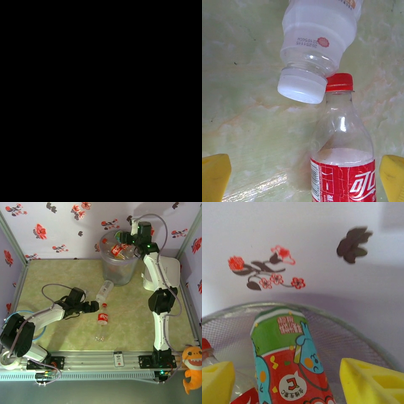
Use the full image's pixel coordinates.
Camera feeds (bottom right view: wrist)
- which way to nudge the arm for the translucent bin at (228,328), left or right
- Left.
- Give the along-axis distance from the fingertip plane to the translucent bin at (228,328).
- 4.2 inches.
